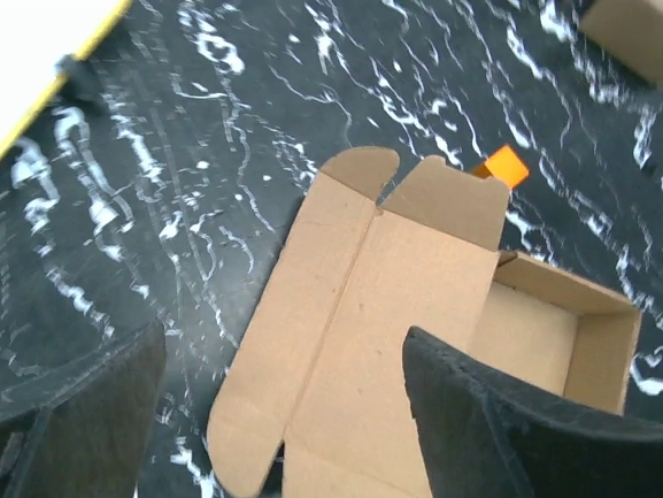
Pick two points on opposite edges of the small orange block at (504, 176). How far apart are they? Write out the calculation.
Real span ≈ 3.0 cm
Edges: (489, 158), (514, 188)
Span in the image = √((514 - 489)² + (188 - 158)²) = 39 px
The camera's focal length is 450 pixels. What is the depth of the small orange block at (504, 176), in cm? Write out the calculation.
Distance = focal length × real span / span in the image = 450 × 3.0 / 39 = 34.6 cm
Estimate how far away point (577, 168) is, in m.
0.393
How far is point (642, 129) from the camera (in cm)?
41.4
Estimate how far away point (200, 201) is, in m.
0.330
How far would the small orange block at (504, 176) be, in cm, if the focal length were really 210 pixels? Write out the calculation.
Distance = focal length × real span / span in the image = 210 × 3.0 / 39 = 16.2 cm
